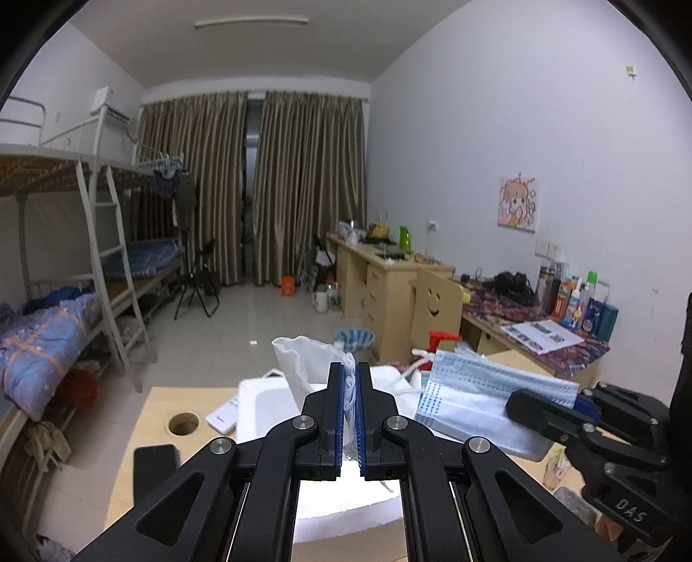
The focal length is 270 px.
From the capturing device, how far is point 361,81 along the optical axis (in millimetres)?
2923

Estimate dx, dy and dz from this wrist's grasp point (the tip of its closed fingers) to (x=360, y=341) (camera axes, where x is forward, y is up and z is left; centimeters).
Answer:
(165.7, -24.1, -8.5)

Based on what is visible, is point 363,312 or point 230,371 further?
point 363,312

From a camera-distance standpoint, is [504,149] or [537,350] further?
[504,149]

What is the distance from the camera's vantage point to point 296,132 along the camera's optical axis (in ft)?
9.70

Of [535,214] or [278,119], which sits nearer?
[535,214]

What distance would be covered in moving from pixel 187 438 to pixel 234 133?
3.61 metres

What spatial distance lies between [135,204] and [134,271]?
1.35 metres

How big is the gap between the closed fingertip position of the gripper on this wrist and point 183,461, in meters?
0.34

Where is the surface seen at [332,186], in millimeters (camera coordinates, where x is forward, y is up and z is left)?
(3343, 1526, 202)

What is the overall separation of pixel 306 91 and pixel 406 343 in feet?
11.38

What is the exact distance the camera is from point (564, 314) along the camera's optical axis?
0.90 meters

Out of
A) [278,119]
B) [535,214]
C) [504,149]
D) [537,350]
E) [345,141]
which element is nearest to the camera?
[537,350]

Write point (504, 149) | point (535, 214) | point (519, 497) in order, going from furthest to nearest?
point (504, 149), point (535, 214), point (519, 497)

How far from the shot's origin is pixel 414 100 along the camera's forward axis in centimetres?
204.7

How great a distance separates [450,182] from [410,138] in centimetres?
87.7

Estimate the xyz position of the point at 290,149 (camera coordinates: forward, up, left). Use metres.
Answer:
(3.017, 1.974, 0.743)

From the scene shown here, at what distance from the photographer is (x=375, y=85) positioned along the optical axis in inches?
112.15

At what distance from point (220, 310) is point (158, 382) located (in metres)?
1.30

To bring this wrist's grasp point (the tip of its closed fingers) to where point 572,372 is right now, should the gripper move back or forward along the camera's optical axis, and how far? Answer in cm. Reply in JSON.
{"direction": "forward", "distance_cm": 40.6}

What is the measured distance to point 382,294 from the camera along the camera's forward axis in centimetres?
178.8

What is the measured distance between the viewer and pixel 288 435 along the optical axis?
64 mm

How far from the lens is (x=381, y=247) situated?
2.39 m

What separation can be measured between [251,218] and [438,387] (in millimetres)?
3687

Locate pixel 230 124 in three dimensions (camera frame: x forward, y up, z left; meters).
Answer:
(2.675, 2.304, 1.537)

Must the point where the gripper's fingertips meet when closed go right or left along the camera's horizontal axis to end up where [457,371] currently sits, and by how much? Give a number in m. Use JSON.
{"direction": "right", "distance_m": 0.057}

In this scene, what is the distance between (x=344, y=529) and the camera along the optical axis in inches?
4.52
